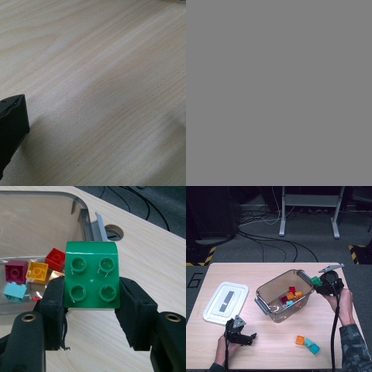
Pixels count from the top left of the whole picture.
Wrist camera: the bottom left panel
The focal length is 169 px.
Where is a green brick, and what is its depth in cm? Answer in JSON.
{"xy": [91, 275], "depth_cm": 9.7}
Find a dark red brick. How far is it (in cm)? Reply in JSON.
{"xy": [15, 270], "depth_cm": 29.1}
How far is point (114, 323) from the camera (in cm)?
28.8
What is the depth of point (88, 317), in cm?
28.8
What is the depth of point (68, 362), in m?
0.253
